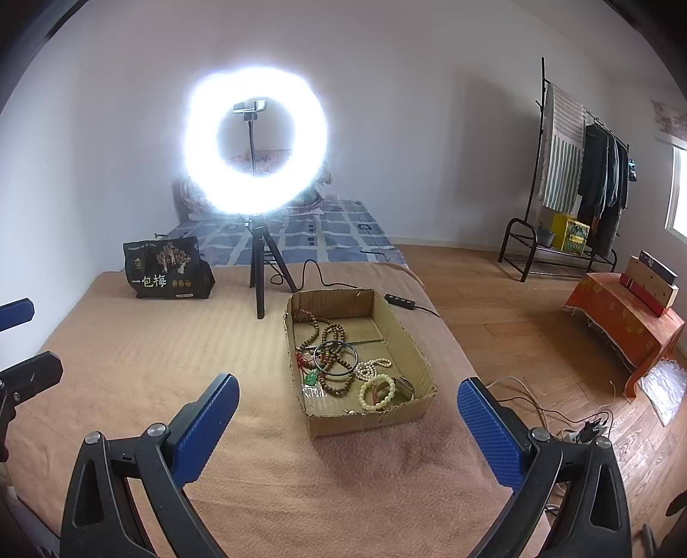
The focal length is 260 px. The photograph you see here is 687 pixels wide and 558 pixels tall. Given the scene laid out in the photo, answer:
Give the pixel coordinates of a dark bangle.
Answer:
(335, 359)

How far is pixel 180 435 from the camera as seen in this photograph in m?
0.06

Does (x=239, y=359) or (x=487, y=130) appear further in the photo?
(x=487, y=130)

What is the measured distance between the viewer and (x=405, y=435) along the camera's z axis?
12.07 inches

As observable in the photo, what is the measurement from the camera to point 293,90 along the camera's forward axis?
1.087ft

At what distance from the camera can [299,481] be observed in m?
0.25

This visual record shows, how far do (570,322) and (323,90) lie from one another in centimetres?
205.4

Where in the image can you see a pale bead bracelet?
[377, 392]

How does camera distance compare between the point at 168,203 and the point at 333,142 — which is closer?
the point at 168,203

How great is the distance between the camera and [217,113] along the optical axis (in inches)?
13.99

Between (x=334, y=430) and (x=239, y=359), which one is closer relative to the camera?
(x=334, y=430)

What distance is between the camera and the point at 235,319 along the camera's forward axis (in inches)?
19.57

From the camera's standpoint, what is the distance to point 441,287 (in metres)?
1.36

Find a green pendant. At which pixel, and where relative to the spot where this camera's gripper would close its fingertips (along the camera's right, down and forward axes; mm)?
(311, 377), offset (-52, 81, 248)

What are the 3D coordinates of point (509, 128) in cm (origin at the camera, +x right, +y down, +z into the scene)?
(125.1, -129.9, 142.2)

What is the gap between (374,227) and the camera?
1144 mm

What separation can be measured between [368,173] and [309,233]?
888 millimetres

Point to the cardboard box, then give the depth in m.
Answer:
[423, 365], 0.344 m

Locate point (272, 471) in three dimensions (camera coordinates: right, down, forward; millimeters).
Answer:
(-86, 203, 253)

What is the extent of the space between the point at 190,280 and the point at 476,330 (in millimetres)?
1078

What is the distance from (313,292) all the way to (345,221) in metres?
0.81
